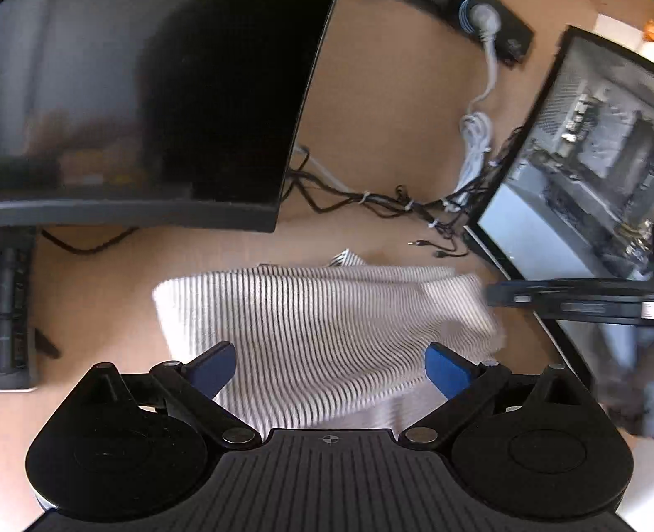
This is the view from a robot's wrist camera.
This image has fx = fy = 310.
what is distance of the power strip near column 512, row 38 to the camera
A) 59.1cm
B) 113.1cm
C) 30.9cm
=> C
How far into the scene is the dark monitor near column 162, row 99, counting from the camera?
A) 52.4cm
B) 25.9cm
C) 12.8cm
=> C
Pick the farther one: the spot at column 62, row 252 or the open computer case near column 585, row 161.
A) the spot at column 62, row 252
B) the open computer case near column 585, row 161
=> B
Which is nearer in depth, the spot at column 429, row 188 or the wooden desk near column 391, row 119?
A) the wooden desk near column 391, row 119
B) the spot at column 429, row 188
=> A
how far away is the spot at column 410, row 40 from the camera in this shot
A) 8.9cm
B) 16.5cm
C) 56.4cm
D) 30.5cm
=> D
Quick one: depth of the spot at column 272, row 156?
A) 16.8cm
B) 35.7cm
=> A
